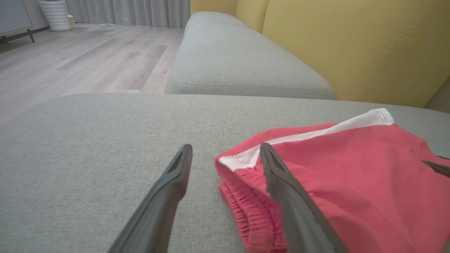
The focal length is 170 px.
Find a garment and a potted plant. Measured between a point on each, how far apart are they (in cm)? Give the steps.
Garment: pixel (380, 154), depth: about 21.1 cm
Potted plant: pixel (55, 18), depth: about 217.7 cm
Difference in the image plane: about 298.1 cm
Depth difference = 217.7 - 21.1 = 196.6 cm
Total distance = sqrt(difference in the image plane^2 + depth difference^2) = sqrt(298.1^2 + 196.6^2) = 357.1 cm
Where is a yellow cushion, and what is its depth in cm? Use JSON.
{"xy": [372, 42], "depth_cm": 48.6}
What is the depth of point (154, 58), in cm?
166.4
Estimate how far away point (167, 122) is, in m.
0.257
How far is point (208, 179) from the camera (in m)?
0.181
